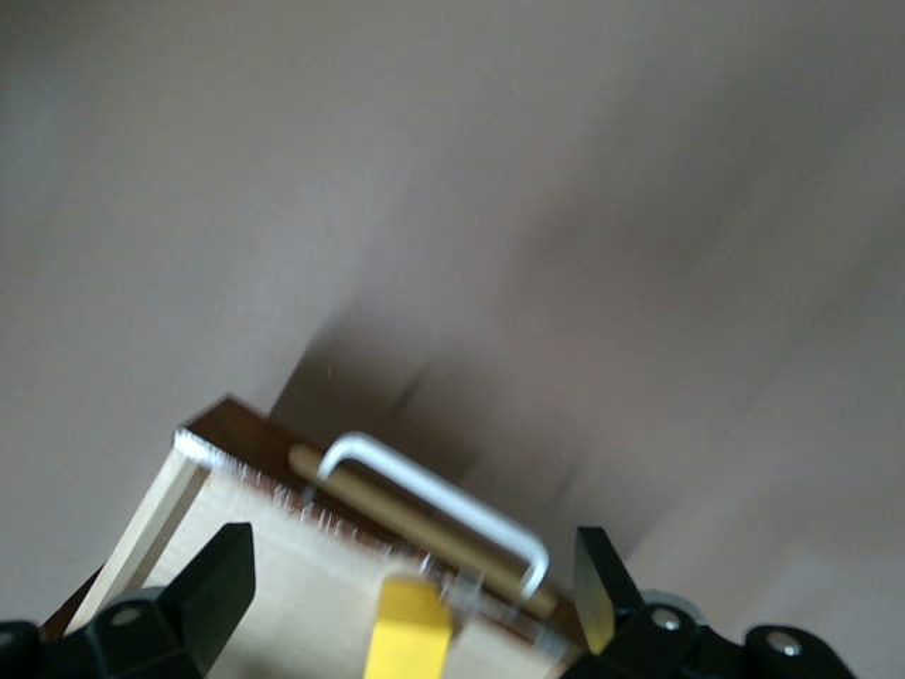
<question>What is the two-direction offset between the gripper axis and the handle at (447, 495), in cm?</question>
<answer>0.7 centimeters to the right / 6.4 centimeters down.</answer>
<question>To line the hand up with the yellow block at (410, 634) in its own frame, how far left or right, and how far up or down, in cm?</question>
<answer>2.0 centimeters to the left / 17.7 centimeters down.</answer>
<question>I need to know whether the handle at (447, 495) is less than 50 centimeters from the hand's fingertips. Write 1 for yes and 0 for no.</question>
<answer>1</answer>
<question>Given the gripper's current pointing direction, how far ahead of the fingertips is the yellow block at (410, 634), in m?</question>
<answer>0.211 meters.</answer>
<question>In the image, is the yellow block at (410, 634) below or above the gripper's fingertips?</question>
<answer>Below.</answer>
